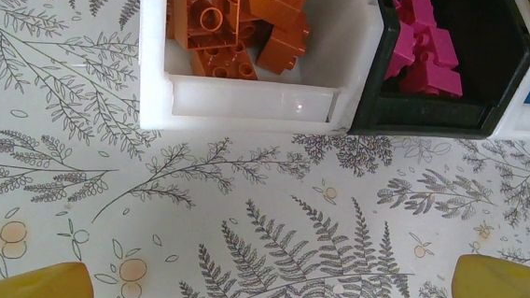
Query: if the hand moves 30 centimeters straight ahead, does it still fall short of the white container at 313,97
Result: no
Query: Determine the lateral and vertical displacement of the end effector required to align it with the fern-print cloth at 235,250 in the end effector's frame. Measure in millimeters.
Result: 18 millimeters left and 69 millimeters down
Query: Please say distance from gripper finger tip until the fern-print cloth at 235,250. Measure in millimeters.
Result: 112 millimeters
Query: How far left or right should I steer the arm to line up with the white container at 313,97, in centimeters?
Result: 2.5 centimeters right
